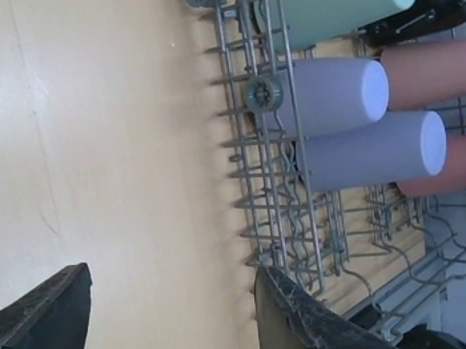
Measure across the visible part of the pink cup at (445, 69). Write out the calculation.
Real size ≈ 6.7 cm
Endpoints: (441, 42), (451, 98)
Apparent size = √((451 − 441)² + (98 − 42)²) = 57 px
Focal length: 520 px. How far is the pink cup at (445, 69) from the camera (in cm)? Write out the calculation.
Distance from the camera = focal length × real size / apparent size = 520 × 6.7 / 57 = 61.1 cm
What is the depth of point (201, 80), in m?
0.466
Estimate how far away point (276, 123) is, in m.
0.456
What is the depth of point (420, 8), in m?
0.582
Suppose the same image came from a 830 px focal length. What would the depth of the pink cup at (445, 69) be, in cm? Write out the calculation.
Distance from the camera = focal length × real size / apparent size = 830 × 6.7 / 57 = 97.6 cm
